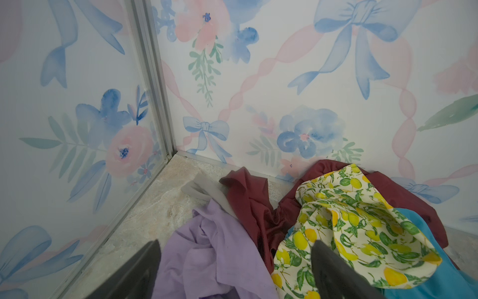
The Euclidean distance from the gripper fingertips to the lilac cloth at pixel x=207, y=248 is 0.219 metres.
